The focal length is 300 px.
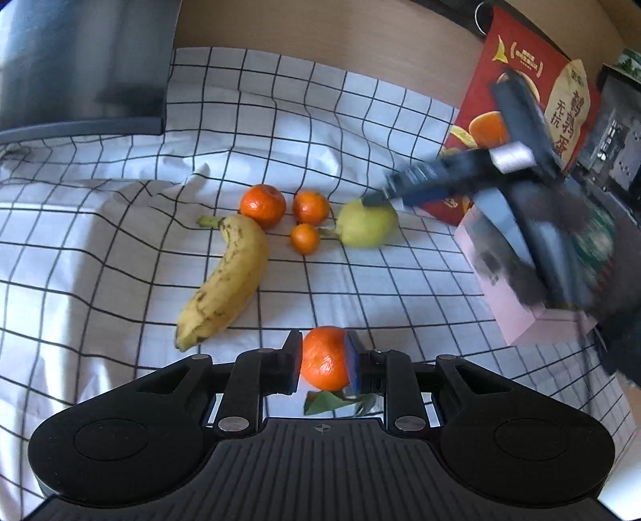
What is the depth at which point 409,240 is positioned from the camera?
375 millimetres

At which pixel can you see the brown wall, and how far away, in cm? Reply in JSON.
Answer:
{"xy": [321, 35], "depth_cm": 31.1}

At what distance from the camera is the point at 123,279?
0.207 meters

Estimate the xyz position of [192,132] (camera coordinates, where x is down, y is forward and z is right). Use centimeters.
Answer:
(-16.2, 31.8, -15.8)

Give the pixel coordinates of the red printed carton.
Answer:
[551, 72]

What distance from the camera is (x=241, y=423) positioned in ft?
0.199

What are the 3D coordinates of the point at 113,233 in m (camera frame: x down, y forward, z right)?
(-0.026, 0.213, -0.179)

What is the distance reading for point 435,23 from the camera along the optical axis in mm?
300

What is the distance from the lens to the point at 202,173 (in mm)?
316

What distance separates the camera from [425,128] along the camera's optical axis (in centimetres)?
42.3

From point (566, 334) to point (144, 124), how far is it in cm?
55.2

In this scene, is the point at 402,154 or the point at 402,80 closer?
the point at 402,80

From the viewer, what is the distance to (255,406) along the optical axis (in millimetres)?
68

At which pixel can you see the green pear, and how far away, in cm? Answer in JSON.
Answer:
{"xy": [366, 229], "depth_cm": 30.6}

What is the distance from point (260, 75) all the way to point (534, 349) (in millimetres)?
500

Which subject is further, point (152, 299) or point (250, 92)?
point (250, 92)

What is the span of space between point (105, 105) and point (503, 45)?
0.474 meters

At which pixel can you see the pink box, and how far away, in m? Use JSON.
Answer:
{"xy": [517, 316], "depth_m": 0.279}

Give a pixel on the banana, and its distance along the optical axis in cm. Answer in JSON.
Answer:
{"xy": [226, 280], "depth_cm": 21.2}

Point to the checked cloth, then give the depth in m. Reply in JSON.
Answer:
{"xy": [120, 289], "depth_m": 0.201}

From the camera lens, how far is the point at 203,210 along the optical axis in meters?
0.308

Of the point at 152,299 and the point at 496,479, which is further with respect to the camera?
the point at 152,299

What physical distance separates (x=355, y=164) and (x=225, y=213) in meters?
0.185
